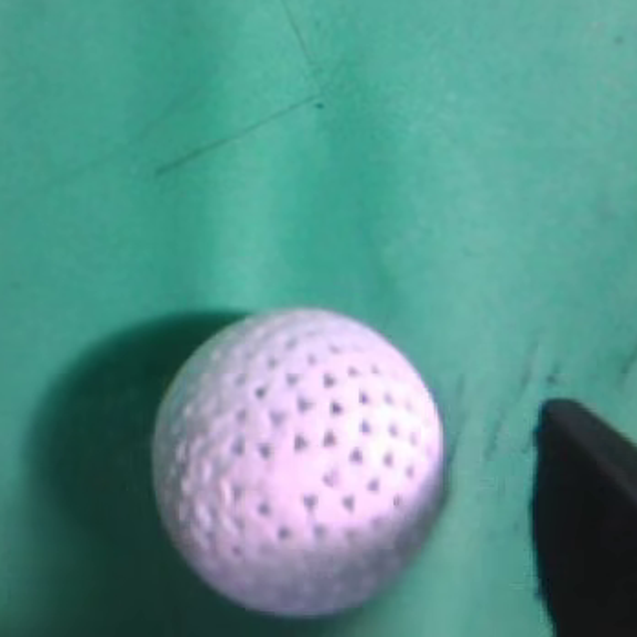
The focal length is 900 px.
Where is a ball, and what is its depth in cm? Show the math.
Location: (299, 460)
Edges: (297, 308), (297, 617)
Span in pixels = 617 - 308 = 309 px
True span ~ 4.0 cm
Distance = focal length * true span / span in pixels = 900 * 4.0 / 309 = 11.7 cm
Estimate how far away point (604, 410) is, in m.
0.151
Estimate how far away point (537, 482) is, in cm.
11.5
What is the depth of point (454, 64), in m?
0.148
